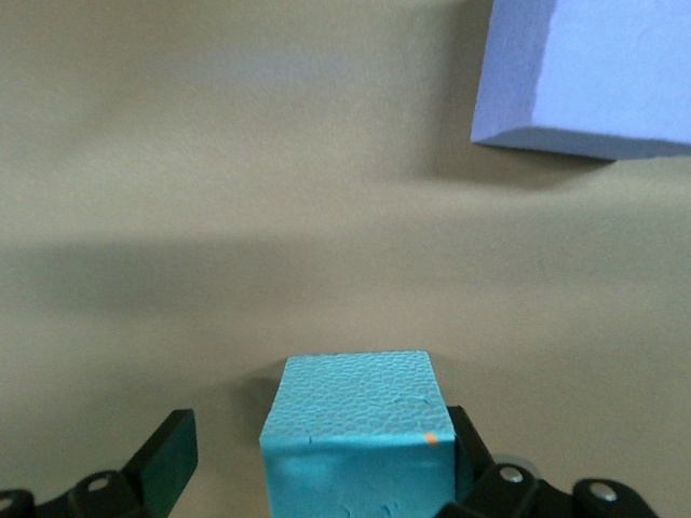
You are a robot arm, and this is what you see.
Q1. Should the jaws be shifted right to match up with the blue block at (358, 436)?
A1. yes

